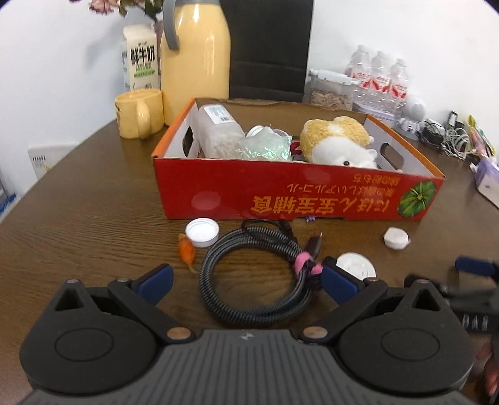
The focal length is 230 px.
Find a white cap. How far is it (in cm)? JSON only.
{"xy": [201, 231], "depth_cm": 20.6}
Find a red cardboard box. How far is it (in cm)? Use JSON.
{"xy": [217, 189], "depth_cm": 20.3}
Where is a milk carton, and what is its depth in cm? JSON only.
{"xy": [139, 44], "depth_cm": 37.8}
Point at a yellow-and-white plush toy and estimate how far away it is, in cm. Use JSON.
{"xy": [338, 142], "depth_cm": 24.1}
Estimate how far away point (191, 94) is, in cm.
38.3
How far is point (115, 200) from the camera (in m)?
0.247
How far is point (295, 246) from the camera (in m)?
0.191
